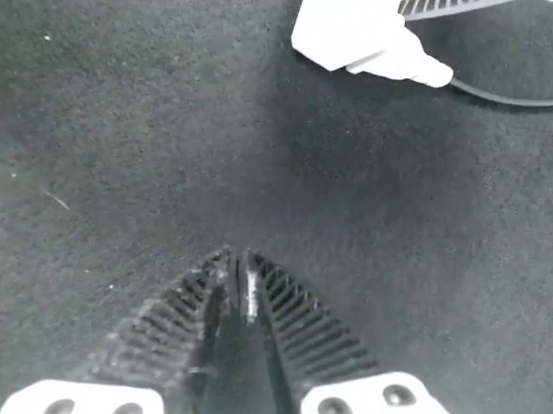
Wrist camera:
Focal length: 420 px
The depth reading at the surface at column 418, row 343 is 0.158 metres.
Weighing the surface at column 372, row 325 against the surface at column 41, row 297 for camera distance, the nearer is the surface at column 41, row 297.
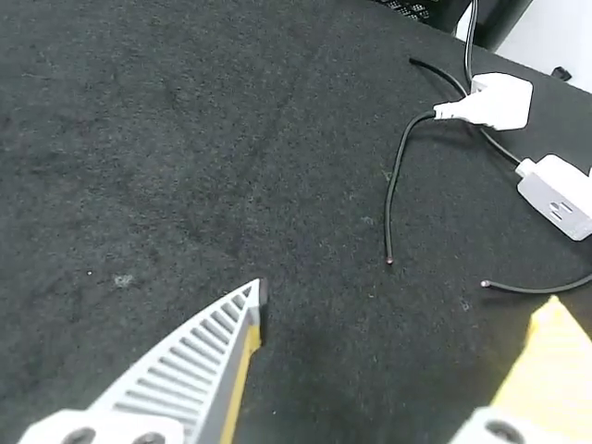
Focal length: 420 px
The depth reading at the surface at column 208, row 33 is 0.282 metres.
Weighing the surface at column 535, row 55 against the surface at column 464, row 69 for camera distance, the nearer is the surface at column 464, row 69.
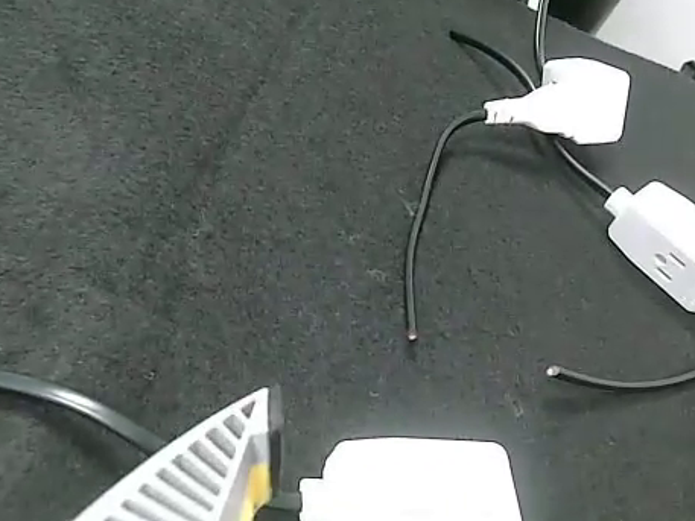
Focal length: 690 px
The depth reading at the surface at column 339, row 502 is 0.175 metres.
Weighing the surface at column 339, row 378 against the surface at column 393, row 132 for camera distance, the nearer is the surface at column 339, row 378.
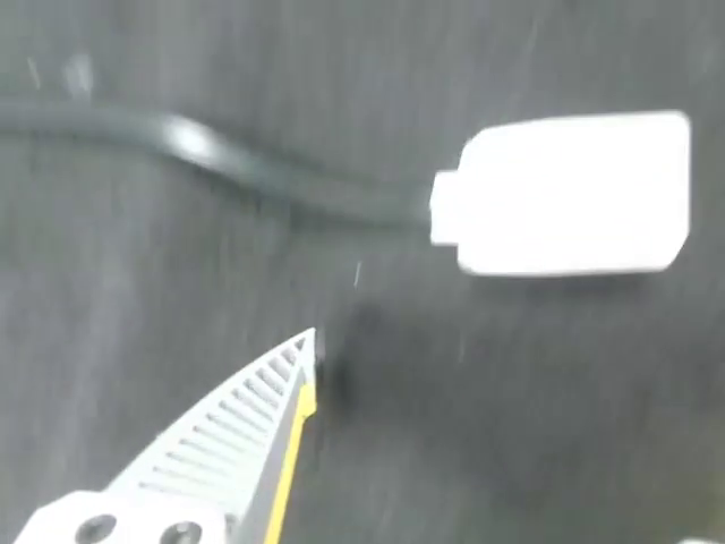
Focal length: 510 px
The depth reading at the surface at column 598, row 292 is 0.142 metres.
